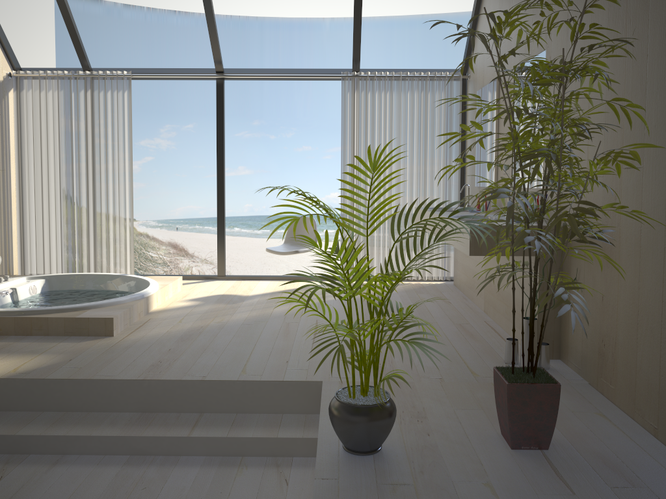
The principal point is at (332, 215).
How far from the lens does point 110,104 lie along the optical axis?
227 inches

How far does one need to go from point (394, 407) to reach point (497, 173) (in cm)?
291

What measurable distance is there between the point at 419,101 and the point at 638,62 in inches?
129

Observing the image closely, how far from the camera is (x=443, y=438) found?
2290mm

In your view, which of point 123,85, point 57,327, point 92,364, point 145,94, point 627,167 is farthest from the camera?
point 145,94

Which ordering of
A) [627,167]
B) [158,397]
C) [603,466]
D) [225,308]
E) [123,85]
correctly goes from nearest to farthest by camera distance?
[603,466] < [627,167] < [158,397] < [225,308] < [123,85]

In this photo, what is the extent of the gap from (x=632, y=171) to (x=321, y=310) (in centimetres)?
264

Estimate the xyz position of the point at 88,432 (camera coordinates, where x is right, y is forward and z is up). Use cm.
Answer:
(-115, 272, -103)

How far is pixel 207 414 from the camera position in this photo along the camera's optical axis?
2.93 meters

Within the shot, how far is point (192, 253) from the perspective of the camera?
1578 centimetres

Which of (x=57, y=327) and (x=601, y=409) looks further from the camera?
(x=57, y=327)

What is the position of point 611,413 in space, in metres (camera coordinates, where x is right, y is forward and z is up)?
(1.23, 2.54, -0.88)

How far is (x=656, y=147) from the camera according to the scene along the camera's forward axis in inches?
83.0

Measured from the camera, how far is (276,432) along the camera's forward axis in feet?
8.95

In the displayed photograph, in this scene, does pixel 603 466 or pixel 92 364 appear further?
pixel 92 364

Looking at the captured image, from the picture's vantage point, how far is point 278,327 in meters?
4.00

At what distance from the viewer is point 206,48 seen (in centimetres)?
1558

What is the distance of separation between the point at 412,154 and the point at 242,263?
11094 mm

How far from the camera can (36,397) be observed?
2954 mm

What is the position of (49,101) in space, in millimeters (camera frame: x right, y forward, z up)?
(-2823, 5739, 1137)

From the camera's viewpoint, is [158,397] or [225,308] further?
[225,308]

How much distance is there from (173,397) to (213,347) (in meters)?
0.59

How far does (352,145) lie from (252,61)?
11.0 m
